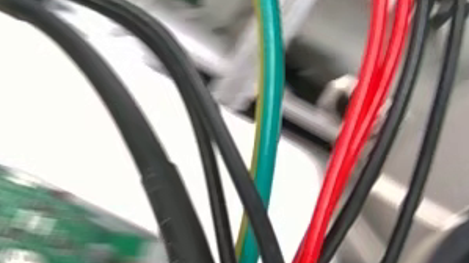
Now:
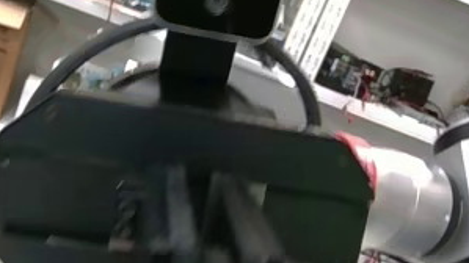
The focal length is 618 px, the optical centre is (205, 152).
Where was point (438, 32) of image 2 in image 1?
out of view
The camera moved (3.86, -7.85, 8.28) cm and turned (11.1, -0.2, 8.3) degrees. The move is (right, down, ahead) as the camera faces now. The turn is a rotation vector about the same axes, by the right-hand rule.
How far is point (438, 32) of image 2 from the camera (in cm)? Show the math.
Match in image 1: out of view, so can't triangulate
Depth by eye ≈ 268.3 cm
